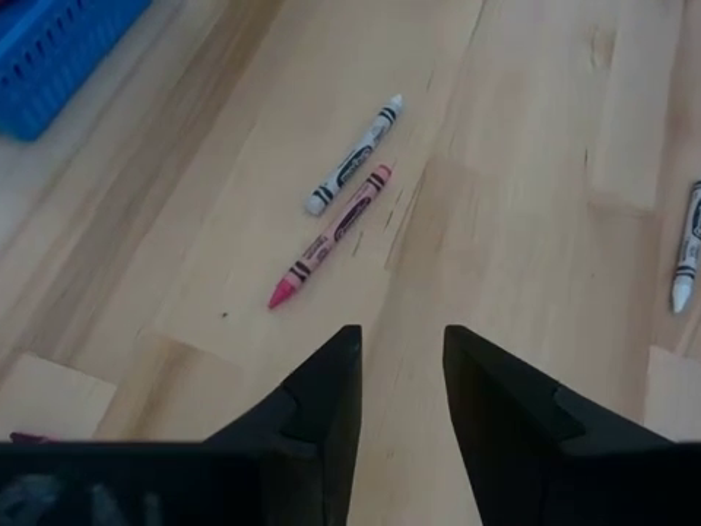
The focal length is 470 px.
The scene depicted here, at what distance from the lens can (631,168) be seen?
0.273 meters

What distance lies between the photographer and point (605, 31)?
1.015 feet

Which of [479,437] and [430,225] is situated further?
[430,225]

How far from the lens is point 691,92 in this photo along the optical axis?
301mm

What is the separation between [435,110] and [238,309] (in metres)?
0.155

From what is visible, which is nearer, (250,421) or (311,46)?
(250,421)

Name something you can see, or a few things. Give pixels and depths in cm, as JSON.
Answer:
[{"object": "white crayon", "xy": [355, 154], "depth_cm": 24.3}, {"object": "pink crayon", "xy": [330, 234], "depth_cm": 23.1}]

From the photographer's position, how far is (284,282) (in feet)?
0.713

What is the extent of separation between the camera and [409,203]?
245mm

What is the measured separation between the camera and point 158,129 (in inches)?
9.44

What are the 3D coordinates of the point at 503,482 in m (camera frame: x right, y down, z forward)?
(0.024, 0.034, 0.072)

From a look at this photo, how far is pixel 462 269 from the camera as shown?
23.7 centimetres

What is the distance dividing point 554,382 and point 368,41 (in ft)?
0.828

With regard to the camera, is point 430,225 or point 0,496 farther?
point 430,225

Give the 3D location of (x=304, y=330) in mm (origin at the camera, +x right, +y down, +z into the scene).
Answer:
(-21, 31, 216)

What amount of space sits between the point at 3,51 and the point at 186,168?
0.264 feet

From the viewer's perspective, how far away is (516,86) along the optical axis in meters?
0.282

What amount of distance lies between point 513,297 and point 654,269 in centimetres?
8.8
